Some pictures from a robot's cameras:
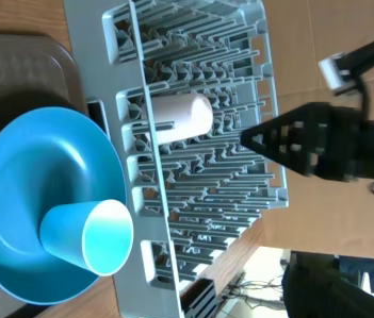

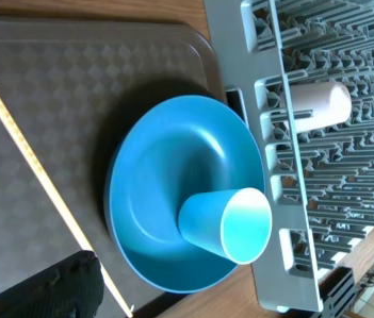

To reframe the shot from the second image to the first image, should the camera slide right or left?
right
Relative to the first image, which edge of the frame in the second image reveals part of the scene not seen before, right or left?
left
